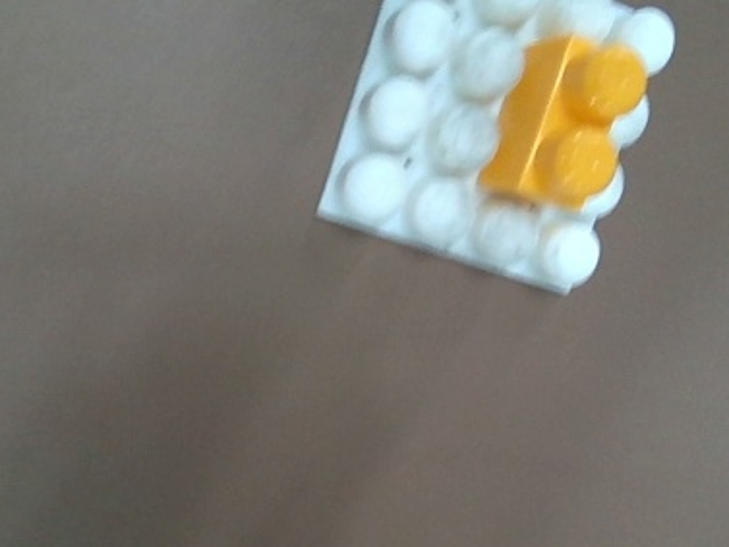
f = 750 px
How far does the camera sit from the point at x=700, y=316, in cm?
39.4 cm
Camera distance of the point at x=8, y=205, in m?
0.284 m
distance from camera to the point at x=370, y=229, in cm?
33.0 cm
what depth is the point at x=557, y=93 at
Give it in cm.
30.2 cm
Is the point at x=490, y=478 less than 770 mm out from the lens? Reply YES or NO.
YES
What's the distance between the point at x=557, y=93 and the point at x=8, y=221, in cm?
22.0 cm
